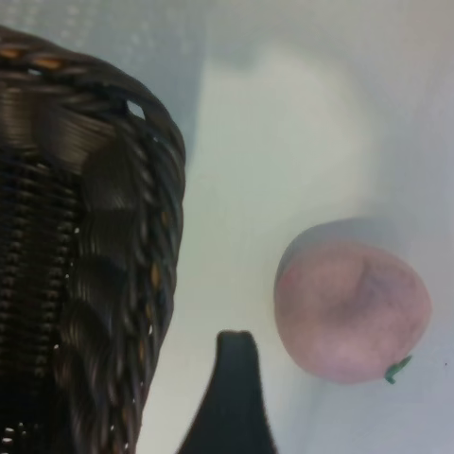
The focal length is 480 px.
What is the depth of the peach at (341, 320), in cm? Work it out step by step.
Actual span ≈ 6.8 cm
Endpoints: (311, 373), (382, 251)
Span in pixels = sqrt((382 - 311)^2 + (373 - 251)^2) = 141 px
Depth = focal length * actual span / span in pixels = 480 * 6.8 / 141 = 23.1 cm
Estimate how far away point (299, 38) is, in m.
0.245
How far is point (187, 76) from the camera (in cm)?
24.5
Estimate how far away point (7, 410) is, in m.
0.246
